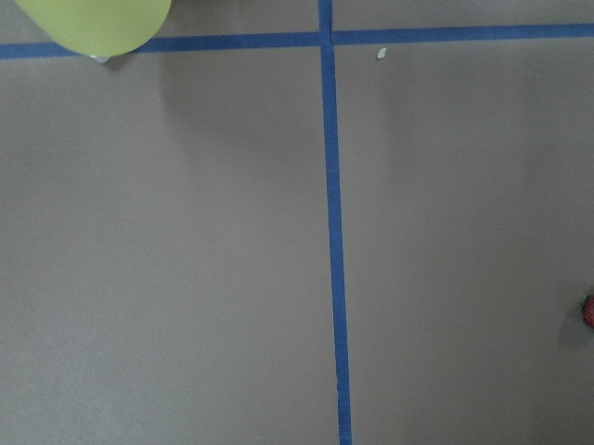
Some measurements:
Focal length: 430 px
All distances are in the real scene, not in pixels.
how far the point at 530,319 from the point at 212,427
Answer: The distance separating the point at 530,319 and the point at 212,427 is roughly 26.2 cm.
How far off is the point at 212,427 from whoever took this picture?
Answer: The camera sees the point at 212,427 at a depth of 33.2 cm.
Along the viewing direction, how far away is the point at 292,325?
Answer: Seen from the camera, the point at 292,325 lies at a depth of 32.7 cm.
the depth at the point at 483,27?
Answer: In camera coordinates, the point at 483,27 has a depth of 31.2 cm.
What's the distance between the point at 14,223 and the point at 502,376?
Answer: A straight line from the point at 14,223 to the point at 502,376 would be 38.6 cm long.
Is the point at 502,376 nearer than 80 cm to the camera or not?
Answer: Yes
